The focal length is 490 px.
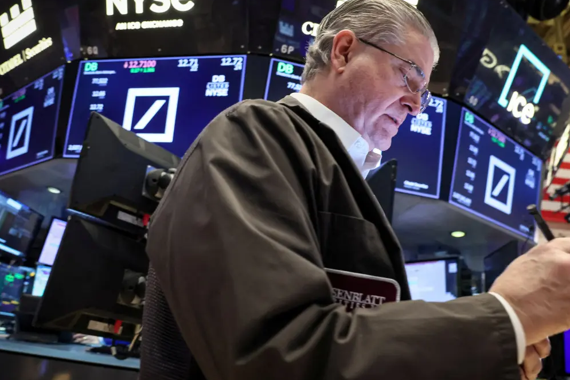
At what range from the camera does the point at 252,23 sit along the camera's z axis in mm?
3406

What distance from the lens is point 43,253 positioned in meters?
4.75

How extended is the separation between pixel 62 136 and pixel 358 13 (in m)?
3.08

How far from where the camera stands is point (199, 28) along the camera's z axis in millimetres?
3484

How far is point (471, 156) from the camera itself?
3.74 meters

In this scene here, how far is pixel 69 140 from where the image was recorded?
3662 mm

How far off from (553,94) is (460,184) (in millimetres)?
1551

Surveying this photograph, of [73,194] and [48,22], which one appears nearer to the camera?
[73,194]

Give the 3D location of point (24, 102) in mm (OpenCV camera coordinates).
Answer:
(-2177, -733, 4175)

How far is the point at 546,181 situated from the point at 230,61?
3927 mm

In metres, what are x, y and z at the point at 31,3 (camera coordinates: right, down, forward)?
(-2.03, -1.50, 3.96)

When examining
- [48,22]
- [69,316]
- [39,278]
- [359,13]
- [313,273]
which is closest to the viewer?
[313,273]

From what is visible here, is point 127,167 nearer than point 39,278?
Yes

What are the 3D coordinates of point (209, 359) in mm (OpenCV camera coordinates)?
(-94, 213, 625)

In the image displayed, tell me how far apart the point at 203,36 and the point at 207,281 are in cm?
315

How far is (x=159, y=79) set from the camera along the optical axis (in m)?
3.56

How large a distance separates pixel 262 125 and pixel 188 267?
282 millimetres

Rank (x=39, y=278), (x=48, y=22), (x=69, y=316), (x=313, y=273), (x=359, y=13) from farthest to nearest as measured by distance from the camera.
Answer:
(x=39, y=278), (x=48, y=22), (x=69, y=316), (x=359, y=13), (x=313, y=273)

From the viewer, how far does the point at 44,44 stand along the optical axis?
3.96 metres

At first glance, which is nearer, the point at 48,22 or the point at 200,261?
the point at 200,261

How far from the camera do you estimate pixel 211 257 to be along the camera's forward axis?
629 mm

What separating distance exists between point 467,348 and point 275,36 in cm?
312

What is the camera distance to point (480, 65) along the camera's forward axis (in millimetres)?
3722
